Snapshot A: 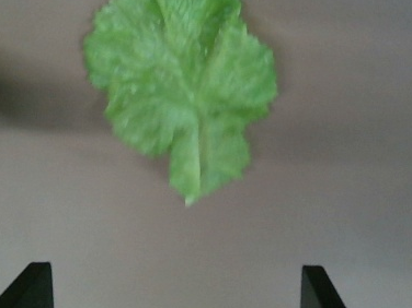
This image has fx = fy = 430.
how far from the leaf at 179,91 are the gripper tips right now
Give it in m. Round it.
0.13
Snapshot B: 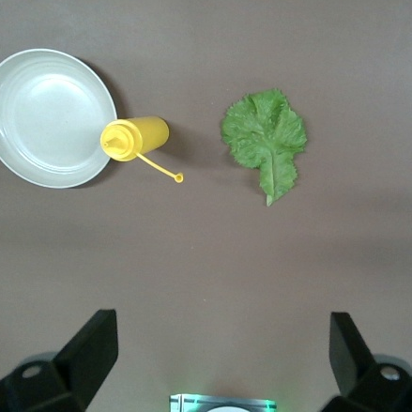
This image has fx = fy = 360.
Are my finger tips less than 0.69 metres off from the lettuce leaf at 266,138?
yep
